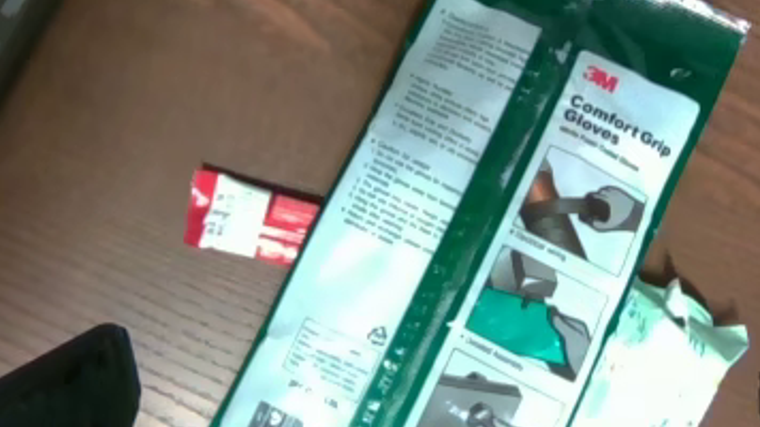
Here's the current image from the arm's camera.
With a barrier placed midway between the small red packet seen at (252,218) and the green glove package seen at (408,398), which side of it in the image, left or right, would the arm reach to grab the small red packet seen at (252,218)?
A: left
B: right
A
If I stand where the camera is, which way do I move my hand to go from the small red packet seen at (252,218) to the green glove package, right or left?
A: right
B: left
A
If someone viewed this photo upside down, would the small red packet seen at (252,218) look higher than the green glove package to them?
A: yes
B: no
B
